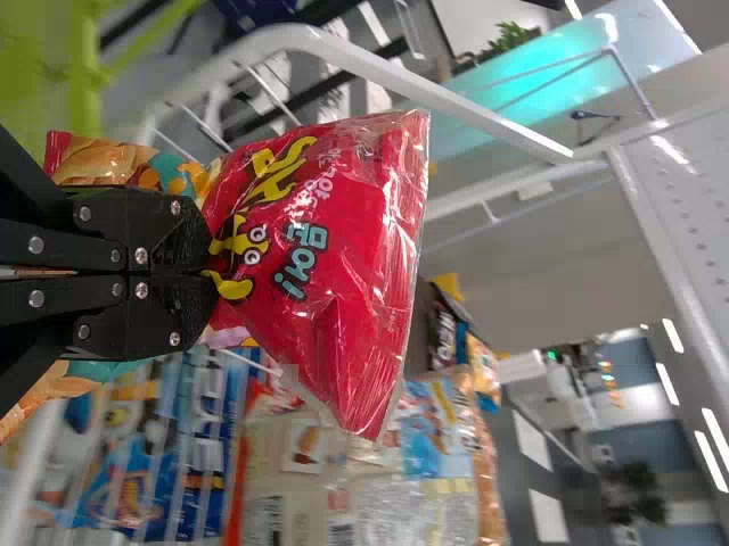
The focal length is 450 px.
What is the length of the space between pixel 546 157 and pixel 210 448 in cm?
41.7

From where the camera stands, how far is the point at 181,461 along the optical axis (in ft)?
1.27

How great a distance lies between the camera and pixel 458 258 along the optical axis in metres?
1.74

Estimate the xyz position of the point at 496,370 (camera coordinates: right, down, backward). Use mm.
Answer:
(419, 332, -1485)

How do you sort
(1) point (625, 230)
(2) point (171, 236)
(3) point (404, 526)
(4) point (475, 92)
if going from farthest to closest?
(4) point (475, 92) → (1) point (625, 230) → (3) point (404, 526) → (2) point (171, 236)

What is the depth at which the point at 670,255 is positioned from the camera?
1.153ft

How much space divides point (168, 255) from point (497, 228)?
1.64 m

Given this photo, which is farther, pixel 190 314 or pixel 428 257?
pixel 428 257

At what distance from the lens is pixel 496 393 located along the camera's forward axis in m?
1.45

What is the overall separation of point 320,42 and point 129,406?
35.4 centimetres

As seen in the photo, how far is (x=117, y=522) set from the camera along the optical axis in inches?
14.59

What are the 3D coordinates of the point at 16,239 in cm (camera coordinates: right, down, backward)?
(-7.2, -0.6, -9.1)

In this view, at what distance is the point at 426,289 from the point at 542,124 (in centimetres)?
85.8

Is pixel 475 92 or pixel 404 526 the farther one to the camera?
pixel 475 92

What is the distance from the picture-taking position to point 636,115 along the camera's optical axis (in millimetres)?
1559

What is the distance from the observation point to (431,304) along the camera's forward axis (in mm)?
1494

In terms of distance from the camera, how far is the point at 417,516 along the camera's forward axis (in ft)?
1.01

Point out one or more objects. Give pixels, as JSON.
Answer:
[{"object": "red bag", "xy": [330, 250]}]
